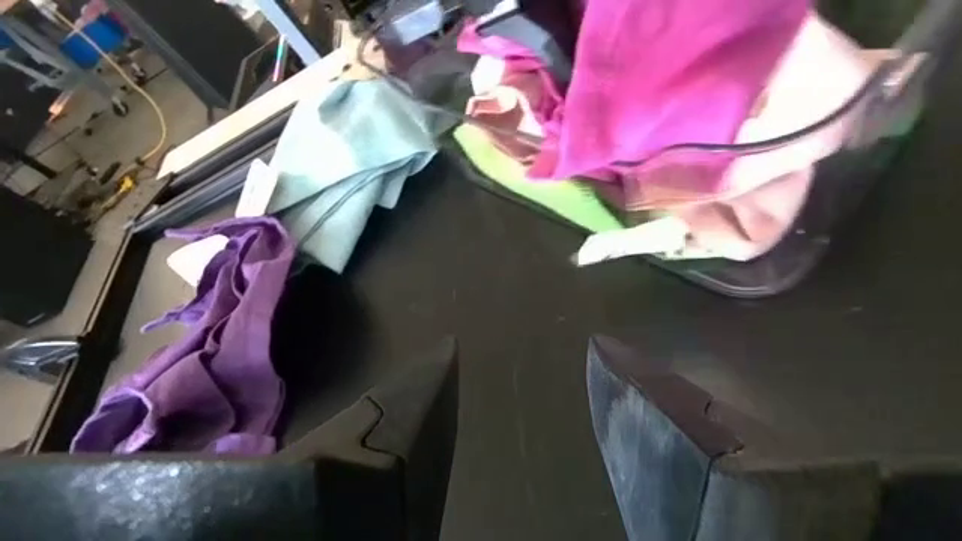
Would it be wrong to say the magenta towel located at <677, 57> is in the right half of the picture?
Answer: no
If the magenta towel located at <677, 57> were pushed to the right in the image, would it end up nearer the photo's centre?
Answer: no
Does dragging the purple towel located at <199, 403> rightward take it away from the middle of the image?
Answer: no
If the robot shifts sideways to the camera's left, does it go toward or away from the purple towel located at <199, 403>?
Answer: toward
